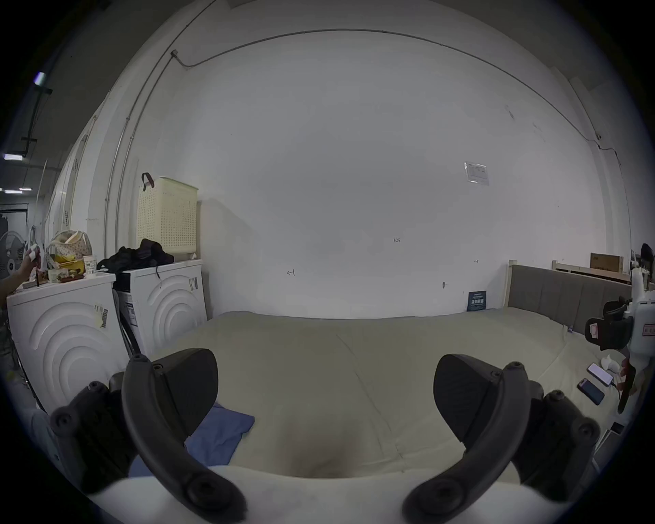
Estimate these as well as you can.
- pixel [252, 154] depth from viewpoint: 115.9 cm
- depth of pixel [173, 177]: 122.4 cm
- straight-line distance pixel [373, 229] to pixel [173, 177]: 170.0 cm
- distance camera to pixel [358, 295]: 116.8 cm
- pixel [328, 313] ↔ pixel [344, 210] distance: 64.2 cm
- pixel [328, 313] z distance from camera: 119.0 cm
